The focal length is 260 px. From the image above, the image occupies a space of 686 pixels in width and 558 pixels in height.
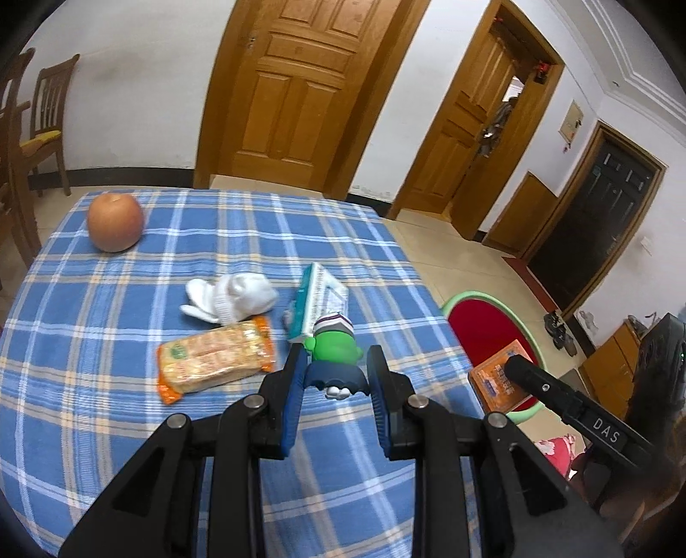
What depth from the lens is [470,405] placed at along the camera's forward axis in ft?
0.786

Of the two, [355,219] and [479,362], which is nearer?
[355,219]

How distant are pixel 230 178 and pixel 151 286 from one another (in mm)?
1635

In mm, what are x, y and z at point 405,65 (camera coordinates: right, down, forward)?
(375, -1242, 1081)

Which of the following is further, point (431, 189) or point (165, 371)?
point (431, 189)

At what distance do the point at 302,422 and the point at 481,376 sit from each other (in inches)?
5.56

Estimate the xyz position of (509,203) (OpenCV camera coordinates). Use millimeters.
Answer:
(1582, -750, 2009)

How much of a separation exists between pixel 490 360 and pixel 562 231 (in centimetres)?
307.9

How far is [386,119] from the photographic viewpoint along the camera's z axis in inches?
52.42

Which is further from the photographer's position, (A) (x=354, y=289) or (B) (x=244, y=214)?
(B) (x=244, y=214)

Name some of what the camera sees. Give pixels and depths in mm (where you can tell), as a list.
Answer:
- round brown fruit (115, 222)
- blue checked tablecloth (129, 412)
- white sock-like cloth (232, 296): 199 mm
- orange box (491, 380): 163 mm
- biscuit packet (215, 361): 173 mm

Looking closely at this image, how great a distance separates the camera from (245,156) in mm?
1515

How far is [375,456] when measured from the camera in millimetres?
178

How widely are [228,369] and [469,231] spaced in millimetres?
2476

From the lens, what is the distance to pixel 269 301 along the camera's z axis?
8.35 inches

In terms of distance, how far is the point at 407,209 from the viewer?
2.195m

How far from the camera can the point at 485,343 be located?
19.09 inches

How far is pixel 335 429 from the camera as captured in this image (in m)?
0.187
